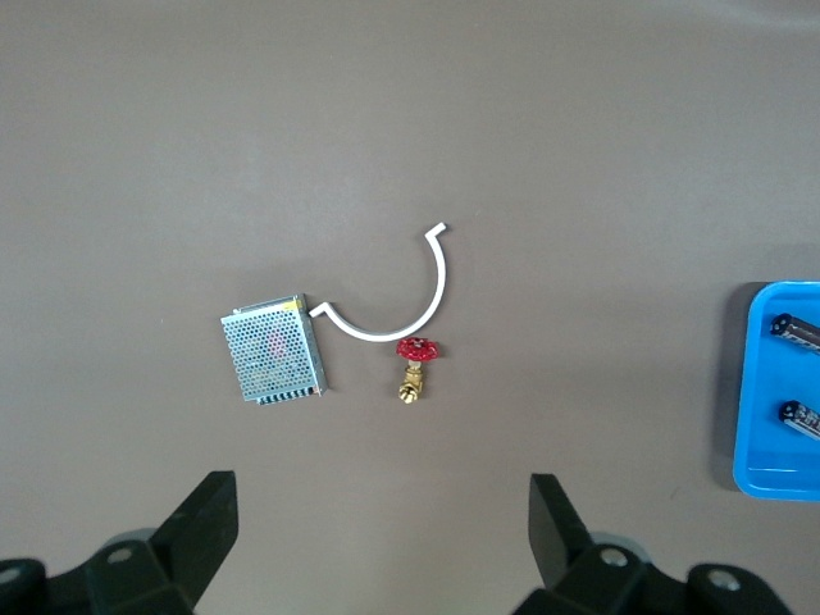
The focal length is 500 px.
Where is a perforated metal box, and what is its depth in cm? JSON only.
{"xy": [272, 342], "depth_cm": 61.0}
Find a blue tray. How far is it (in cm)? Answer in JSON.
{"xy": [775, 458], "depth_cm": 61.6}
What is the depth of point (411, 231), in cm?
61.5
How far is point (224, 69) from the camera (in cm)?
60.6
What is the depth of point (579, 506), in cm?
64.7
